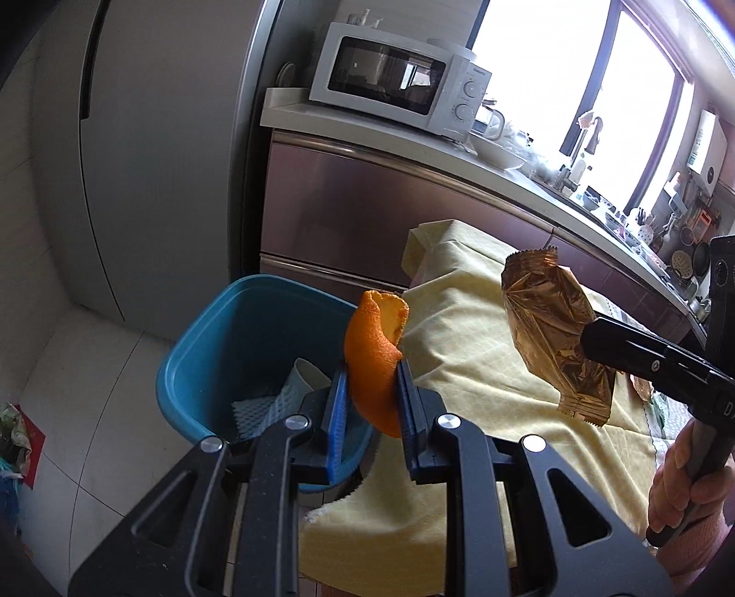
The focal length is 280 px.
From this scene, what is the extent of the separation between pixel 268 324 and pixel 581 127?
1246 millimetres

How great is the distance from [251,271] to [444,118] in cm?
68.2

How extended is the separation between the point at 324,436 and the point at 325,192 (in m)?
0.586

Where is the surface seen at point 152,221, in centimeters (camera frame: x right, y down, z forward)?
(-52.4, -18.2, 51.5)

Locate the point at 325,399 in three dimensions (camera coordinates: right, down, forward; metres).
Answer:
(-0.016, 0.037, 0.097)

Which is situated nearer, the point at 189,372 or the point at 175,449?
the point at 189,372

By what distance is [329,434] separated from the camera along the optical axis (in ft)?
0.248

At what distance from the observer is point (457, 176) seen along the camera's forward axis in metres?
0.550

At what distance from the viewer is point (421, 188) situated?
574 mm

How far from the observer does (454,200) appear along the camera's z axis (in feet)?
1.936

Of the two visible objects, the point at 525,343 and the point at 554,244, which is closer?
the point at 525,343

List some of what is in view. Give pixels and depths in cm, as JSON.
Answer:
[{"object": "desk", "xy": [483, 349], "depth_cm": 23.7}, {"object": "blue bin", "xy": [239, 322], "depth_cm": 30.7}, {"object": "curled orange peel", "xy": [375, 349], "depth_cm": 11.8}]

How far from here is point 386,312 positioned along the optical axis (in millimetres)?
139

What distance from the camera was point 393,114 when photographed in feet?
2.061

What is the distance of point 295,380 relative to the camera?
339mm

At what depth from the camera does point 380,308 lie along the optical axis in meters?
0.138

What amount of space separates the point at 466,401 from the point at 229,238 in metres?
0.576

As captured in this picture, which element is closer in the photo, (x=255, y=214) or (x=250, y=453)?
(x=250, y=453)
